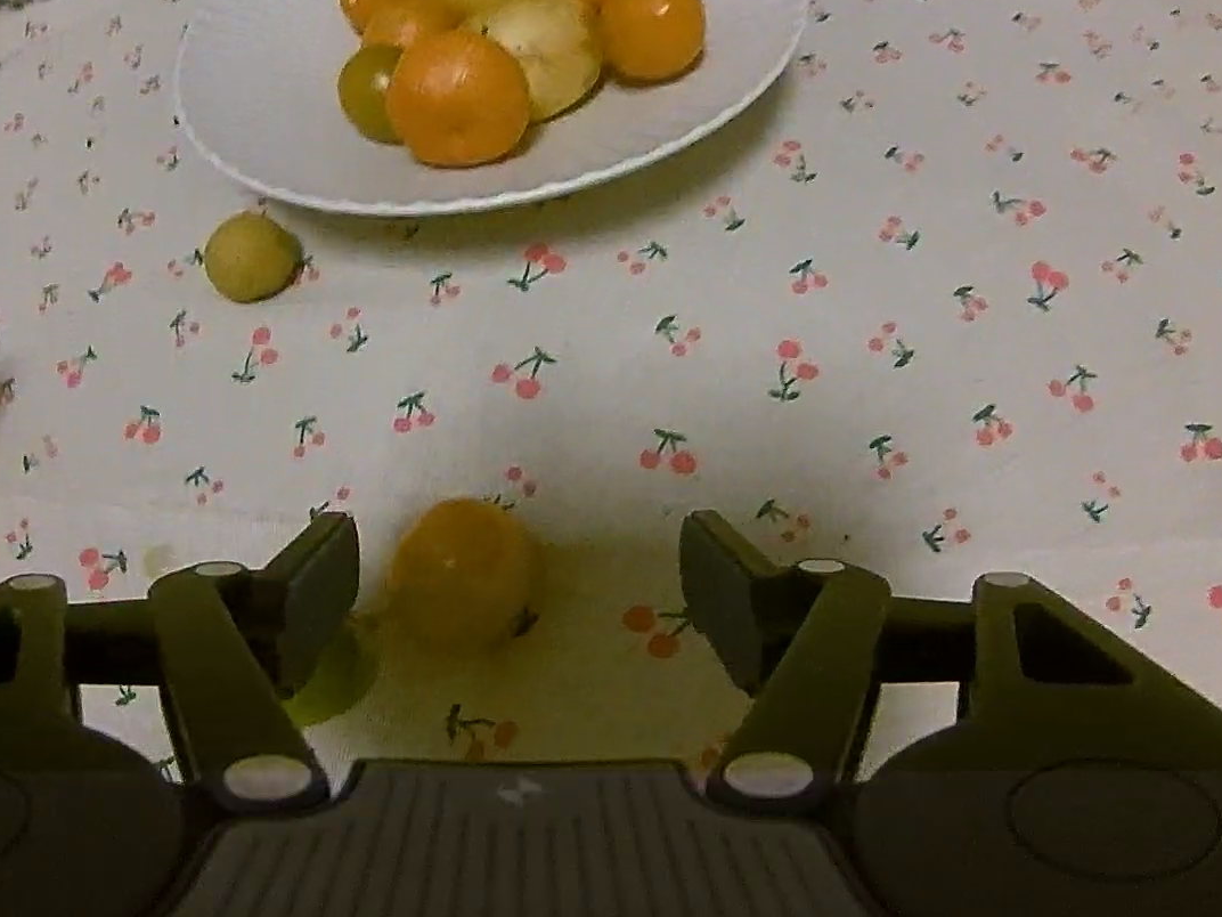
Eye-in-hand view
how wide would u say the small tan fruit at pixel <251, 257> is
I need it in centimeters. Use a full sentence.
The span of the small tan fruit at pixel <251, 257> from edge to edge is 2.8 cm.
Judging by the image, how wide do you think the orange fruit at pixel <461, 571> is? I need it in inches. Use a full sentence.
The real-world width of the orange fruit at pixel <461, 571> is close to 1.3 in.
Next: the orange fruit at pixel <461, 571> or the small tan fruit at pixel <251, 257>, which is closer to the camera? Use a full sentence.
Comparing the orange fruit at pixel <461, 571> with the small tan fruit at pixel <251, 257>, the nearer to the camera is the orange fruit.
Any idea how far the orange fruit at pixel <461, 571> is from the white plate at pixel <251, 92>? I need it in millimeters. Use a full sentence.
distance from the orange fruit at pixel <461, 571> to the white plate at pixel <251, 92> is roughly 178 mm
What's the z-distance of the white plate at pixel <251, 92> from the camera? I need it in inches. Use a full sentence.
The depth of the white plate at pixel <251, 92> is 10.5 in.
